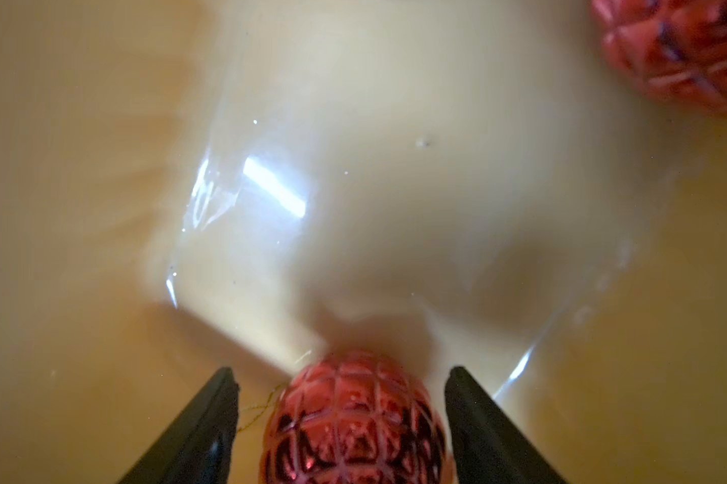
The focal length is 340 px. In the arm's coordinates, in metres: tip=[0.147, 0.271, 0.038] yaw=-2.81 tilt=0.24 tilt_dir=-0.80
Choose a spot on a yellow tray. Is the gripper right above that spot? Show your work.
Yellow tray: at (580, 240)
Going straight down, the gripper lands at: (342, 388)
Error right in the picture ~ 0.070 m
Error up in the picture ~ 0.035 m
Picture right, in the arm's axes = (cos(yaw), sin(yaw)) = (cos(-2.81), sin(-2.81)) = (-0.946, -0.326)
Picture up, in the arm's axes = (-sin(yaw), cos(yaw)) = (0.326, -0.946)
Move = error right * picture right + error up * picture up = 0.070 * (-0.946, -0.326) + 0.035 * (0.326, -0.946) = (-0.055, -0.056) m
New position = tip + move = (0.147, 0.271) + (-0.055, -0.056) = (0.092, 0.215) m
Distance to move = sqrt((-0.055)**2 + (-0.056)**2) = 0.078 m
Lined up (within 0.02 m)? 0.078 >= 0.02, so no
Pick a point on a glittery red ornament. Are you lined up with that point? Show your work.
Glittery red ornament: at (354, 436)
Going straight down, the gripper lands at: (342, 388)
Error right in the picture ~ 0.004 m
Error up in the picture ~ -0.006 m
Picture right, in the arm's axes = (cos(yaw), sin(yaw)) = (cos(-2.81), sin(-2.81)) = (-0.946, -0.326)
Picture up, in the arm's axes = (-sin(yaw), cos(yaw)) = (0.326, -0.946)
Move = error right * picture right + error up * picture up = 0.004 * (-0.946, -0.326) + (-0.006) * (0.326, -0.946) = (-0.006, 0.004) m
New position = tip + move = (0.147, 0.271) + (-0.006, 0.004) = (0.141, 0.275) m
Distance to move = sqrt((-0.006)**2 + 0.004**2) = 0.007 m
Lined up (within 0.02 m)? 0.007 < 0.02, so yes
